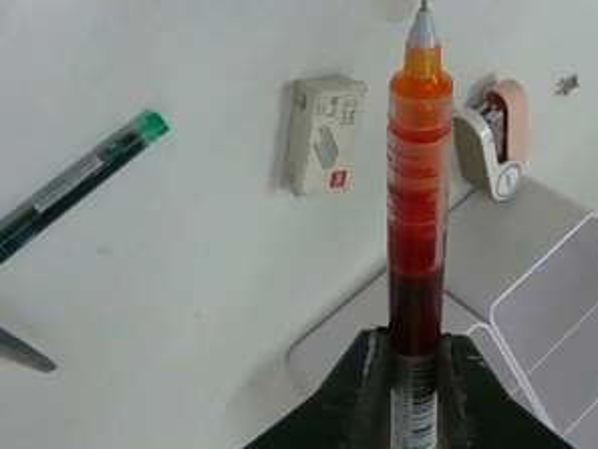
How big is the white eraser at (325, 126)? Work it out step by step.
Physical size ≈ 5.5 cm
Opposite edges: (318, 194), (330, 78)
Apparent size = √((330 − 318)² + (194 − 78)²) = 117 px
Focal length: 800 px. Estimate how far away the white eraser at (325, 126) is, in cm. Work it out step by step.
Depth = focal length × physical size ÷ apparent size = 800 × 5.5 ÷ 117 = 37.6 cm
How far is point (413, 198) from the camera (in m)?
0.12
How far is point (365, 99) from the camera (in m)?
0.39
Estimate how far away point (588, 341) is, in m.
0.48
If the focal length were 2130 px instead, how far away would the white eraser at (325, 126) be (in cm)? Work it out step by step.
Depth = focal length × physical size ÷ apparent size = 2130 × 5.5 ÷ 117 = 100.1 cm
